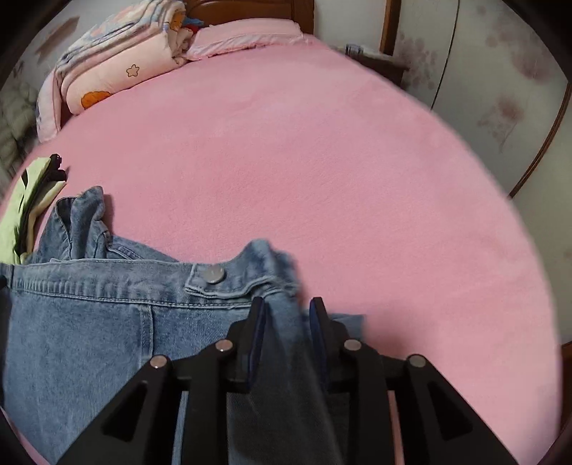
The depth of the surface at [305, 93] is 0.350 meters.
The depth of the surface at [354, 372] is 0.062 meters.
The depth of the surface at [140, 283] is 0.143 meters.
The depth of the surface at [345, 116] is 0.297 meters.
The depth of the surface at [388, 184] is 0.213 meters.
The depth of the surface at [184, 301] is 0.138 meters.
